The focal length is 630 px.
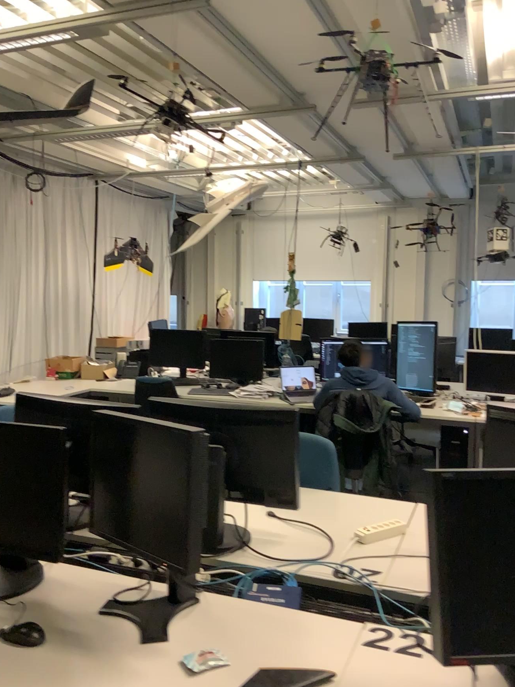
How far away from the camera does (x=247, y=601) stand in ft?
5.68

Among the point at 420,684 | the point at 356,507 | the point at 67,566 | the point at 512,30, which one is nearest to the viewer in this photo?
the point at 420,684

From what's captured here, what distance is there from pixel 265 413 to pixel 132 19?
1.95m

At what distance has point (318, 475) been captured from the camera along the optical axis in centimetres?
274

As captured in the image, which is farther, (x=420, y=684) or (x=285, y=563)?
(x=285, y=563)

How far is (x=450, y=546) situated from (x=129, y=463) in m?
0.83

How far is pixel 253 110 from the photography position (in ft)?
14.0

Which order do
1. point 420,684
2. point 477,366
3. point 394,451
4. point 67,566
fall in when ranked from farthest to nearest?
point 477,366 → point 394,451 → point 67,566 → point 420,684

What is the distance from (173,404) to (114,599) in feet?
2.39

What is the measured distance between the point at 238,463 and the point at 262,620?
23.3 inches

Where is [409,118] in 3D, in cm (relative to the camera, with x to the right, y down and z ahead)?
(106, -156, 435)

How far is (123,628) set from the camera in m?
1.57

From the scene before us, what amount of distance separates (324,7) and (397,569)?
239 cm

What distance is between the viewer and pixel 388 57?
2.39 metres

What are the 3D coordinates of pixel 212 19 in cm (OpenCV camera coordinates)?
(-22, -154, 296)

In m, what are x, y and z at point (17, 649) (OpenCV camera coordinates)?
(-0.56, 0.72, 1.48)

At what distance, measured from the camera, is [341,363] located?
4446 mm

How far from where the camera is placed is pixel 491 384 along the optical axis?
484 centimetres

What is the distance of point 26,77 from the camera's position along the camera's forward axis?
4180mm

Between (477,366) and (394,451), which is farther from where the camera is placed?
(477,366)

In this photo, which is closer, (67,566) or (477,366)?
(67,566)

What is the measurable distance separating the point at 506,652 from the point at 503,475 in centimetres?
33

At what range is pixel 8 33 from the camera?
10.3ft
